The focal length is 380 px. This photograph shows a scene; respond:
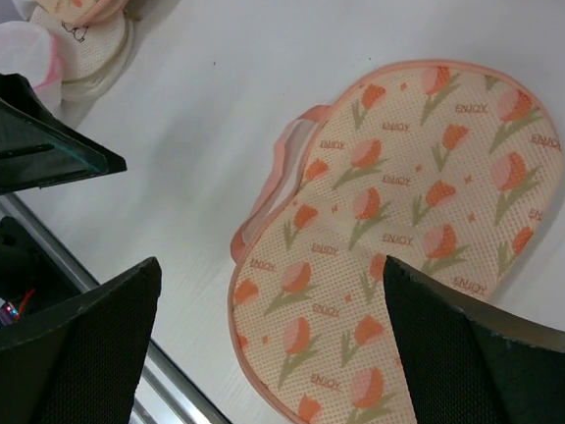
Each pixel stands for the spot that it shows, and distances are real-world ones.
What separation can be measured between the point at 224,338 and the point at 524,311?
251 millimetres

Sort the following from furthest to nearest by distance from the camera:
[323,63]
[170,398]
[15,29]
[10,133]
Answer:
[15,29]
[323,63]
[170,398]
[10,133]

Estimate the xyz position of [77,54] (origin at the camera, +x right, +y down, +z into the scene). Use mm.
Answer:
(-278, -214, 511)

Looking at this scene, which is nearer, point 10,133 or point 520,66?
point 10,133

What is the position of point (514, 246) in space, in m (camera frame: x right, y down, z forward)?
(0.166, 0.025, 0.276)

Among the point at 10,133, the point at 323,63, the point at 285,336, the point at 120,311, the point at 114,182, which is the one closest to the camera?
the point at 120,311

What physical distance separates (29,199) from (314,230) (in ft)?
1.399

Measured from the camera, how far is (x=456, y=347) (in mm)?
90

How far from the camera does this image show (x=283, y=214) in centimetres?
33.4

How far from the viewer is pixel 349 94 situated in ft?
1.121

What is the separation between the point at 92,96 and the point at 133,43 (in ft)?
0.308

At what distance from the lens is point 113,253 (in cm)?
44.0

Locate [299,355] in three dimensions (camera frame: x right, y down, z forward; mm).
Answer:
(13, 112, 298)

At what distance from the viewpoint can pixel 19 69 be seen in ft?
1.644

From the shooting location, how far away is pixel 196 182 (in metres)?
0.423

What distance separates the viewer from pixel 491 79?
0.306 metres

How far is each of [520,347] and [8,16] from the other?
777mm

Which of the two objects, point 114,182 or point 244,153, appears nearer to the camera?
point 244,153

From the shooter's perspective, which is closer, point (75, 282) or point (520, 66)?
point (520, 66)

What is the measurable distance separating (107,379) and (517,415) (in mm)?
94

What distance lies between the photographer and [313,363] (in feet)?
0.958

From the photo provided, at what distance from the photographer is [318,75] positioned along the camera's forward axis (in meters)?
0.404

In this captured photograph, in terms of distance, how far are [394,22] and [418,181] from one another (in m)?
0.186
